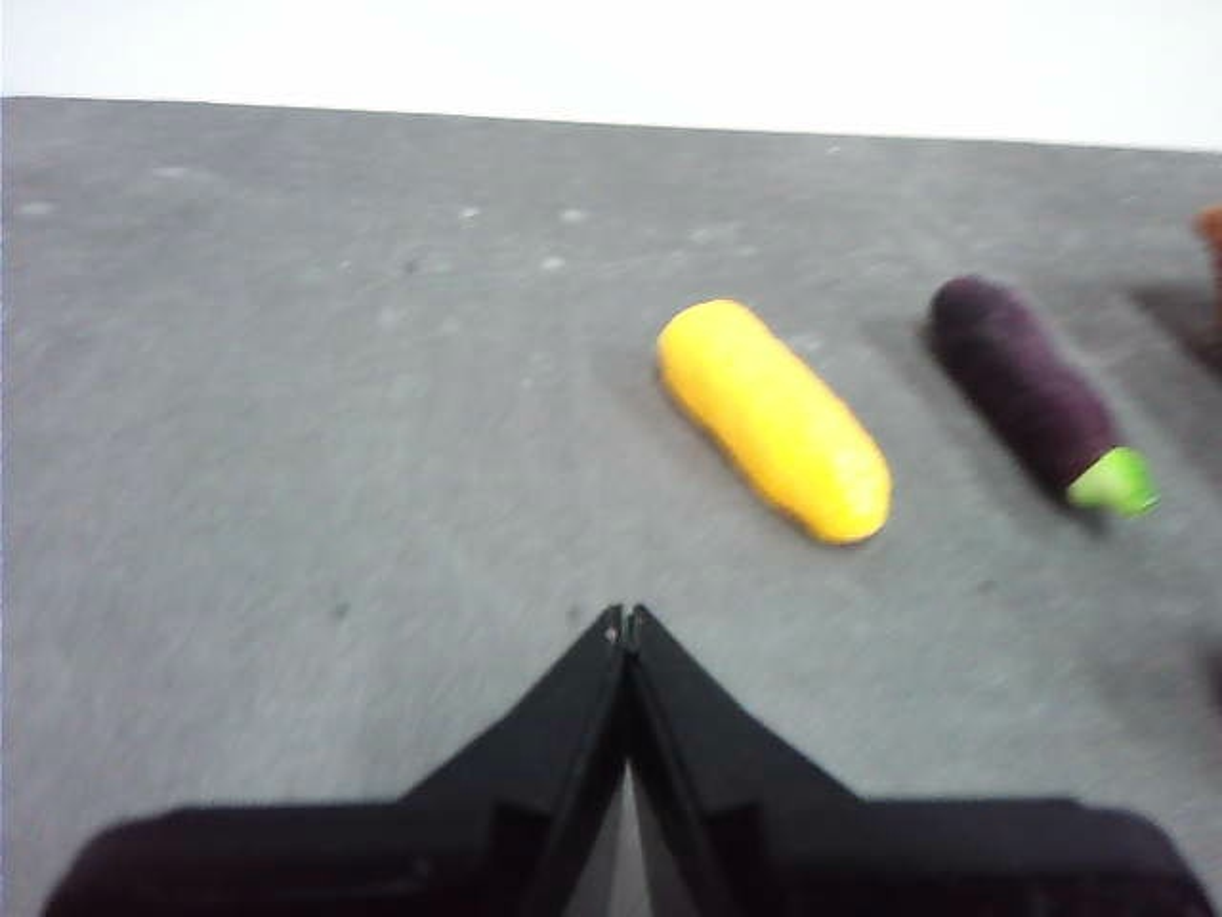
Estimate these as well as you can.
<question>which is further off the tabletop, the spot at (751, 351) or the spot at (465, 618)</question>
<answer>the spot at (751, 351)</answer>
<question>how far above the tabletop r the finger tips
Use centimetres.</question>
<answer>10.6cm</answer>
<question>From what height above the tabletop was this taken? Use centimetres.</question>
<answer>20.8cm</answer>
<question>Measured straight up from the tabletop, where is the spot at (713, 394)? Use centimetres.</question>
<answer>2.2cm</answer>
